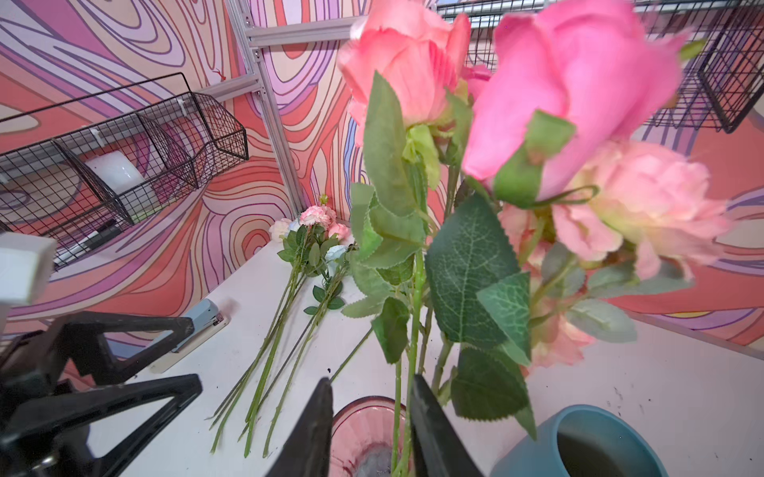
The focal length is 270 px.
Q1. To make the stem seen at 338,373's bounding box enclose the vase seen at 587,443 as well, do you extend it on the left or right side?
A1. right

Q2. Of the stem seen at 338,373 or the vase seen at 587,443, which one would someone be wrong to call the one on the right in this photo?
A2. the stem

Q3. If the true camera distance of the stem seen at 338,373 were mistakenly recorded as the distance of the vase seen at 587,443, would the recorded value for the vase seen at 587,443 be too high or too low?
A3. too high

